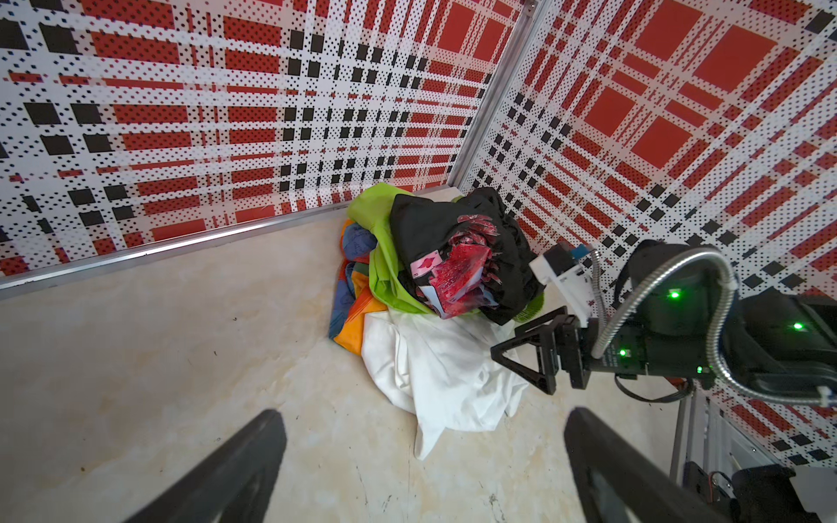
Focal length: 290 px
Which is closest to the gripper fingers — the black garment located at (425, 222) or the lime-green fabric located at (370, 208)? Use a full sentence.
When the black garment and the lime-green fabric are compared by distance to the fingertips, the closer is the black garment.
Forward gap along the approach axis between gripper tips and the cloth located at (431, 367)? Use a full sentence.
Depth-wise, along the approach, the cloth located at (431, 367) lies in front of the fingers by 23.0 cm.
Where does the cloth located at (431, 367) sit laterally compared with the fingertips? Use a full sentence.
Relative to the jaws, the side-to-side position of the cloth located at (431, 367) is 1.5 cm right.
